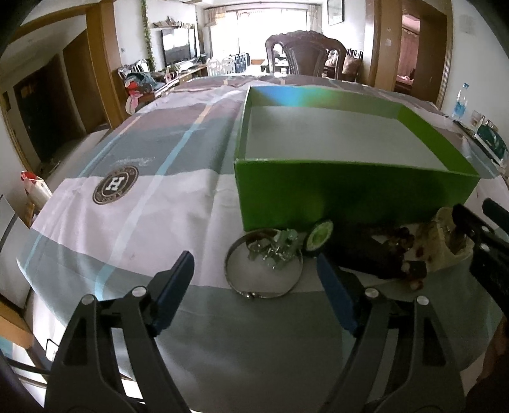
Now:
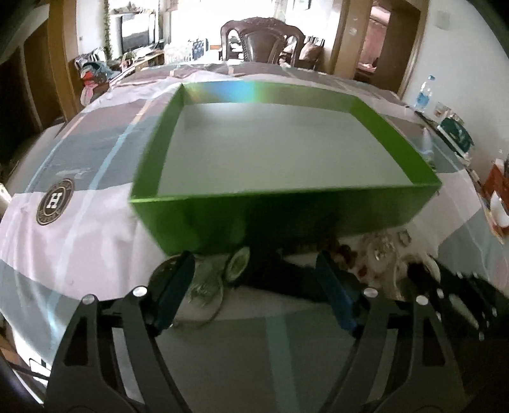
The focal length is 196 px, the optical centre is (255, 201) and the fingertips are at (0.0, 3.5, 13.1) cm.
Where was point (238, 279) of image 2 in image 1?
[320, 249]
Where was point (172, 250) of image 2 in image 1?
[252, 226]
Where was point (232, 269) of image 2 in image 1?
[313, 241]
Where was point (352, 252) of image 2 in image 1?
[410, 235]
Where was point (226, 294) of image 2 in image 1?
[305, 266]
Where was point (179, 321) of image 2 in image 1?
[256, 293]
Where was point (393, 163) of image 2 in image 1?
[439, 162]
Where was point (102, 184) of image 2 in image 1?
[171, 171]
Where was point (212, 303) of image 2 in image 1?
[291, 276]
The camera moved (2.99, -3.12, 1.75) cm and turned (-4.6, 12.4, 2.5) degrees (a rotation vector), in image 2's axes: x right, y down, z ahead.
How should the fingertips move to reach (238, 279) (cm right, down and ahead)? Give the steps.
Match in image 1: (320, 249)
Lens distortion: small
Without the rotation = (320, 249) rotated by (4.6, -12.4, -2.5) degrees = (276, 229)
Disparity in y = 229 - 279 = -50 px
Pixels from centre = 229 - 201 = 28 px
Depth = (focal length * move down - pixels from centre * move ahead) / disparity = (196 * (-3.12) - 28 * 1.75) / (-50) = (-611.52 - 49) / (-50) = -660.52 / (-50) = 13.2 cm
Right of the camera ≈ -1.2 cm
Down from the camera ≈ 5.6 cm
From the fingertips = (right, down, depth) - fingertips = (-1.2, 5.6, 13.2) - (0.0, 3.5, 13.1) = (-1.2, 2.1, 0.1) cm
Between the fingers? no
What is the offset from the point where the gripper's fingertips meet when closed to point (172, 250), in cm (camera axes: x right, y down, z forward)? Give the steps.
Match in image 1: (252, 226)
Lens distortion: too large to triangulate
Depth by eye ≈ 13.8 cm
Right of the camera ≈ -6.3 cm
Down from the camera ≈ 3.8 cm
From the fingertips = (right, down, depth) - fingertips = (-6.3, 3.8, 13.8) - (0.0, 3.5, 13.1) = (-6.3, 0.3, 0.7) cm
Between the fingers? no
